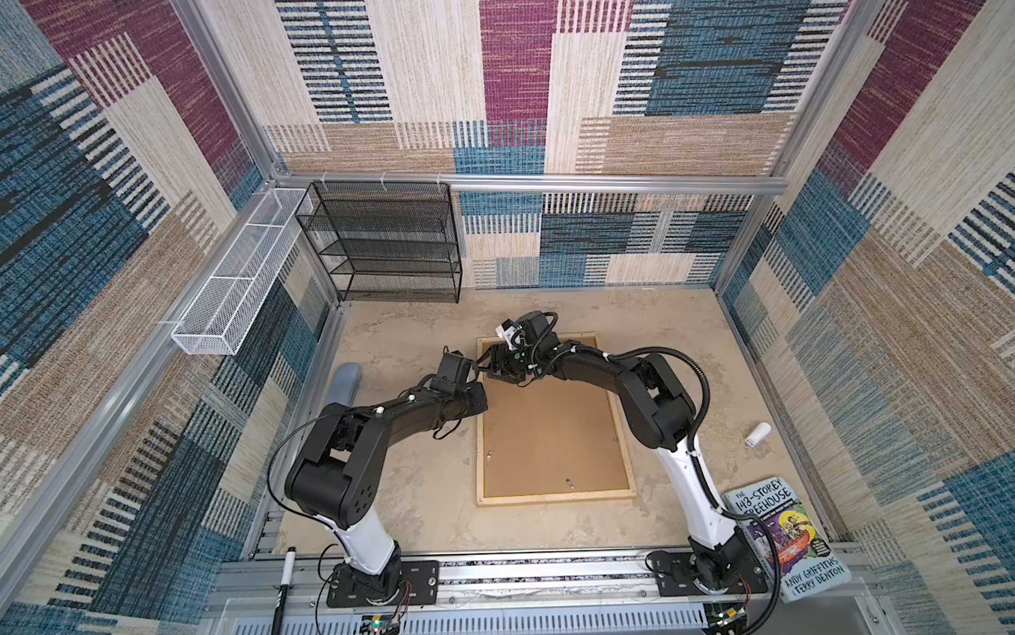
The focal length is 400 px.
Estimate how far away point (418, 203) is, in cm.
103.8
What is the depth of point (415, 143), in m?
0.912
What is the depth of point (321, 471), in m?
0.484
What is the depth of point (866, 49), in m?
0.746
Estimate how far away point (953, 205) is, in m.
0.598
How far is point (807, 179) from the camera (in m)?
0.895
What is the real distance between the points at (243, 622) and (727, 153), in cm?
138.4
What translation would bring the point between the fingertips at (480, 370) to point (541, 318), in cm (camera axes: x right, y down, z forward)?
14.1, -12.5, -14.0
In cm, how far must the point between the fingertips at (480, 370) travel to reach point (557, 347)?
24.8
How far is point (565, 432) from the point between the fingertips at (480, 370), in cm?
25.3
